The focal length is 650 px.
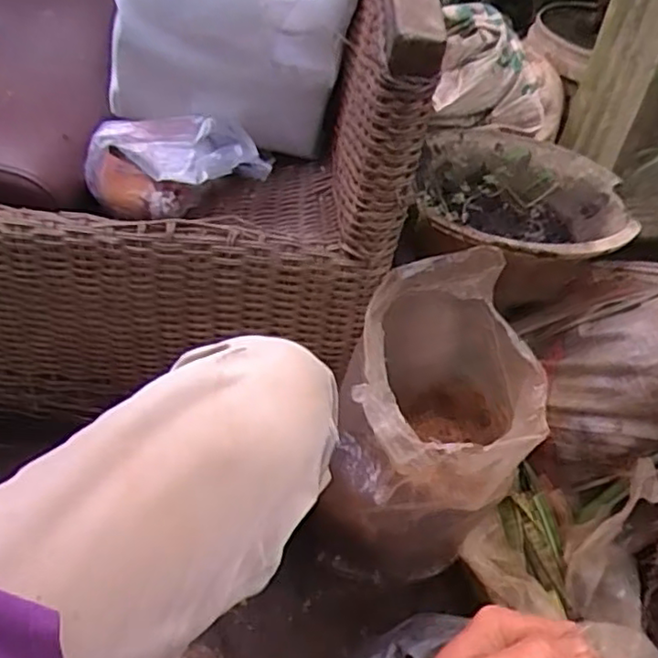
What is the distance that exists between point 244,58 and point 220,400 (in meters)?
0.492

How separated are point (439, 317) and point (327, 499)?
26.3 centimetres

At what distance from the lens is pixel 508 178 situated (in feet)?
3.227

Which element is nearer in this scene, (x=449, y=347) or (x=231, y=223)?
(x=231, y=223)

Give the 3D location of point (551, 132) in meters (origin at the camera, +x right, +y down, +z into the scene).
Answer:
(0.402, -0.354, 1.179)

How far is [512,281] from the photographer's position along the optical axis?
2.936 ft

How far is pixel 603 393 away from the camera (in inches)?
32.14

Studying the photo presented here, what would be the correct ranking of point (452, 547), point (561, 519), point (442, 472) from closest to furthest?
point (442, 472)
point (452, 547)
point (561, 519)

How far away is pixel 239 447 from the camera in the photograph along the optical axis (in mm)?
414

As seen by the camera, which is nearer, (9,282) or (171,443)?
(171,443)

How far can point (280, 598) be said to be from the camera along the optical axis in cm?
82.7

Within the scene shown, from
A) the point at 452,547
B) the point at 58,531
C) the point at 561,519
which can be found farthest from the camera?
the point at 561,519

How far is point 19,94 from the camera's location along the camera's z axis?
720 mm

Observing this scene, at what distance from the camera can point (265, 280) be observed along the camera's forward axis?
2.174 ft

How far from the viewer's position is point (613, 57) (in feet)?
3.354

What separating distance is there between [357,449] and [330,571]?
0.211 metres

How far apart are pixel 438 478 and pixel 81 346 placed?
41.3 centimetres

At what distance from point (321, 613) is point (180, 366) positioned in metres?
0.502

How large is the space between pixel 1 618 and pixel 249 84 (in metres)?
0.623

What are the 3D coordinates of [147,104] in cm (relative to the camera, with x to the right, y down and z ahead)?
(-21.8, -27.0, 78.7)

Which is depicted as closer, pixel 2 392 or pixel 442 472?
pixel 442 472

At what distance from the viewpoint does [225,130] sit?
708mm

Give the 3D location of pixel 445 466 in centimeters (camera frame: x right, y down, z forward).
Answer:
(11.4, 13.4, 63.7)
